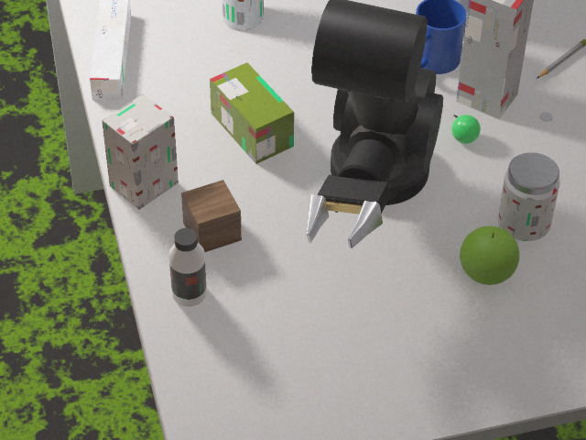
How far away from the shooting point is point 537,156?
2076 mm

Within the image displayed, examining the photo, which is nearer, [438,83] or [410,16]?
[410,16]

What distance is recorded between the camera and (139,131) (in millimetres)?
2066

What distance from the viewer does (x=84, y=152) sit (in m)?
3.03

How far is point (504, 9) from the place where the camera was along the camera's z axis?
2130mm

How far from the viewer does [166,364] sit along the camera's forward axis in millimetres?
1974

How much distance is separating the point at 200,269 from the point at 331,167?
0.972 feet

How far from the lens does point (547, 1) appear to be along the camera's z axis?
2463 millimetres

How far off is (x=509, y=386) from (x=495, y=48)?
1.700 feet

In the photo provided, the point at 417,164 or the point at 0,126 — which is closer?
the point at 417,164

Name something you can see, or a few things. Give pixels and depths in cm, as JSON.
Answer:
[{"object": "mug", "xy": [442, 34], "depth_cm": 228.3}, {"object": "jar", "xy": [529, 196], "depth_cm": 205.0}]

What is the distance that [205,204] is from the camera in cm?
207.5

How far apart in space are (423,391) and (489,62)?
536 mm

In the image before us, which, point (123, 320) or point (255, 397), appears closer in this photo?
point (255, 397)

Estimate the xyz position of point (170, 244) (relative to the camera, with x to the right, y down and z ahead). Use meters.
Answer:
(-0.171, 0.034, 2.110)

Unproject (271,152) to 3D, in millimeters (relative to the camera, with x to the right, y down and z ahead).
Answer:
(-32, -99, 2215)

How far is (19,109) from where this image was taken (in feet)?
10.73

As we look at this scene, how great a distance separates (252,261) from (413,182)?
0.851 feet
